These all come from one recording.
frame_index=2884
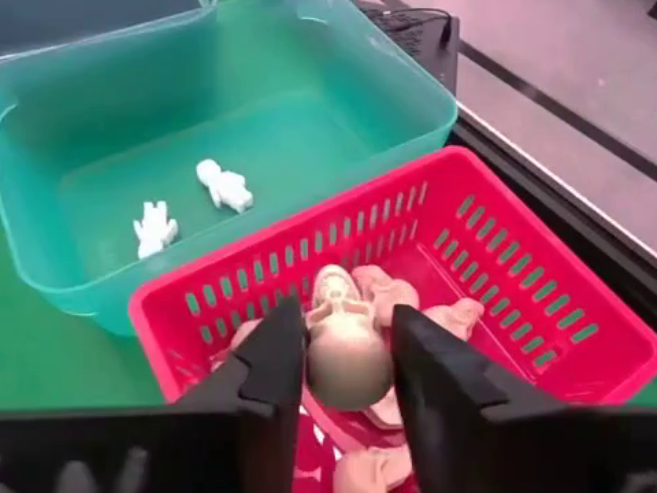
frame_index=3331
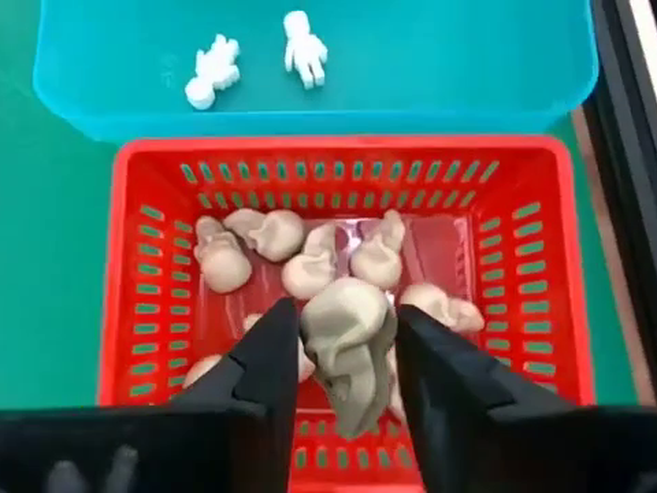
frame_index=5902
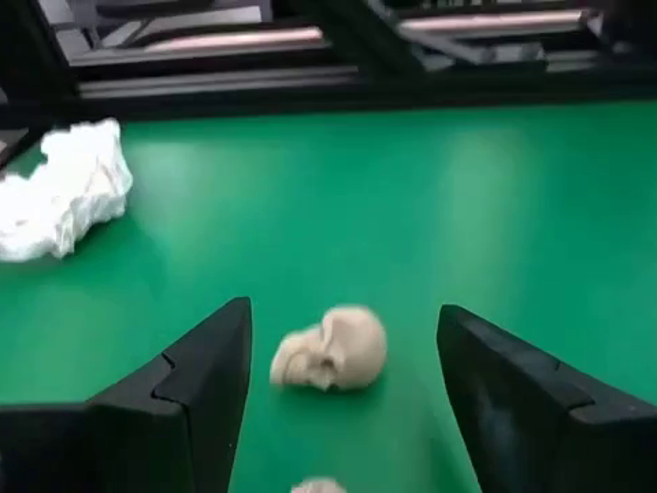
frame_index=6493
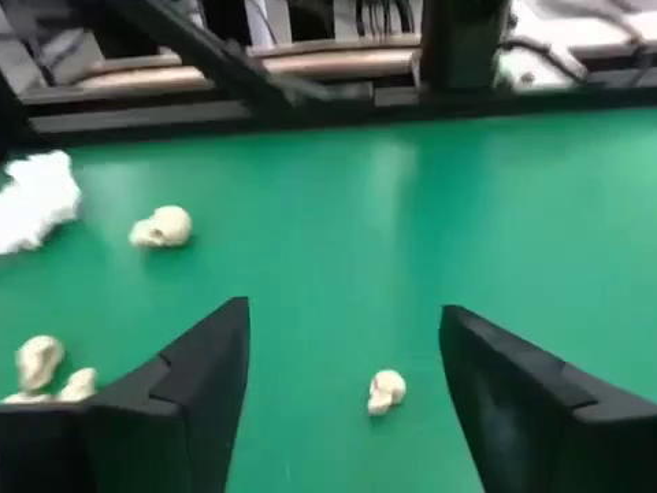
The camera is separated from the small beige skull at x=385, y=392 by 0.184 meters.
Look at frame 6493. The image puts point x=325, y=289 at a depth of 0.230 meters.
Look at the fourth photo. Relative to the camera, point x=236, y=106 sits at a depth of 0.345 meters.
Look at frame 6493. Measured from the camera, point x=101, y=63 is 0.436 meters away.
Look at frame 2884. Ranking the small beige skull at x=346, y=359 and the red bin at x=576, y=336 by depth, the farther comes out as the red bin.
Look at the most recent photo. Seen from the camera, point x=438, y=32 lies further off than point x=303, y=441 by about 0.126 meters.
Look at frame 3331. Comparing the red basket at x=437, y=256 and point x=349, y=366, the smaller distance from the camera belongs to point x=349, y=366.
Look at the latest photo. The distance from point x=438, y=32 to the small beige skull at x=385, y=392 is 0.242 meters.
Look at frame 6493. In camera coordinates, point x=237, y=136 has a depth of 0.341 meters.
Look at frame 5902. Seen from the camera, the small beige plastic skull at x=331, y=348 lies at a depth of 0.123 meters.
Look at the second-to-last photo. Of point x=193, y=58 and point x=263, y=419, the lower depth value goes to point x=263, y=419.
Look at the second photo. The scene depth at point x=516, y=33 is 0.197 meters.
